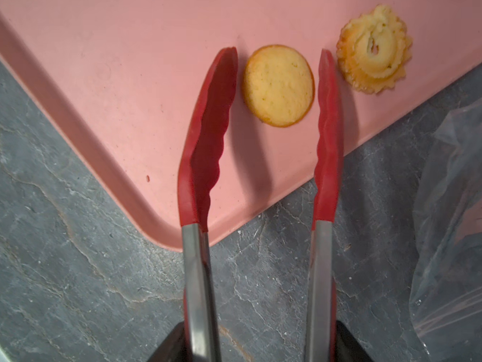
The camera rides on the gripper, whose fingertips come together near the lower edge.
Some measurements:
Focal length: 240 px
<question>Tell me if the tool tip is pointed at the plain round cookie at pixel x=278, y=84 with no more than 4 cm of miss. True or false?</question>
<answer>False.</answer>
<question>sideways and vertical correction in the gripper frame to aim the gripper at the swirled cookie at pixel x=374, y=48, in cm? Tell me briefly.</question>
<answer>Move 6.4 cm to the right and 10.1 cm up.</answer>
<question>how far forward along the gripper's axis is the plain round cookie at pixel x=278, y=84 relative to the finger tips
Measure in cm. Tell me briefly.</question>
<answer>About 8.8 cm, forward only.</answer>
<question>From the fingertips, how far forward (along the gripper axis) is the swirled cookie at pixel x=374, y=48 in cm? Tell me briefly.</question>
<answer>9.8 cm forward.</answer>
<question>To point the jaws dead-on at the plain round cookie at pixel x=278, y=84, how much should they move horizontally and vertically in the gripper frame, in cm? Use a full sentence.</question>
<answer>It's 0.8 cm to the right and 8.3 cm up in the gripper's frame.</answer>
